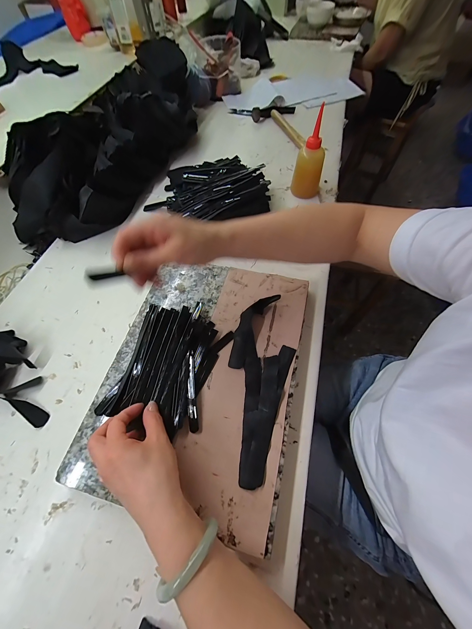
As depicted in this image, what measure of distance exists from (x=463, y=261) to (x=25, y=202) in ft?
2.44

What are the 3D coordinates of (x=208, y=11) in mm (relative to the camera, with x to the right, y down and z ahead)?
(-111, -1231, 931)

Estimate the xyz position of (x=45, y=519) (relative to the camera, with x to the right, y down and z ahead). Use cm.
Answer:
(-24.3, 26.3, 29.3)

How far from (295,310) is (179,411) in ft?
0.79

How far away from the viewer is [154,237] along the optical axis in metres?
0.25

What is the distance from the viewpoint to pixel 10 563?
0.903ft

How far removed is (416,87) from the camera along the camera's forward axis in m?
1.07

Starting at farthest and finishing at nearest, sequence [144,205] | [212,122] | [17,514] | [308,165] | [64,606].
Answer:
[212,122] > [144,205] > [308,165] > [17,514] > [64,606]

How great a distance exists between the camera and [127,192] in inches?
20.62

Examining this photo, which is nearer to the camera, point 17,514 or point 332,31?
point 17,514

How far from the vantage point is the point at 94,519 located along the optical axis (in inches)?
11.50

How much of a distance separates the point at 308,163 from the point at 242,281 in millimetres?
311

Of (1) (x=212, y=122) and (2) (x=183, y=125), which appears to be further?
(1) (x=212, y=122)

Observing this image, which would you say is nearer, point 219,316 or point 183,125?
point 219,316

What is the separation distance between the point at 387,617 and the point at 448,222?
1.15 metres

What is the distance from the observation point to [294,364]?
1.142 feet

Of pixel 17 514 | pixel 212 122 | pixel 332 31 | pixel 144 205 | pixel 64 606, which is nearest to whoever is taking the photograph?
pixel 64 606

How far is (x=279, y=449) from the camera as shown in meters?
0.29

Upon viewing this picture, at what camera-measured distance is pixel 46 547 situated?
0.923 feet

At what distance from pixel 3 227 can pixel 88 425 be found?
1.613 ft

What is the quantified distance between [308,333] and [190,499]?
28.7cm

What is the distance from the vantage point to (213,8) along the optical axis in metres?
0.92

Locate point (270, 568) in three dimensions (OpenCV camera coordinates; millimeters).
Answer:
(39, 289, 260)
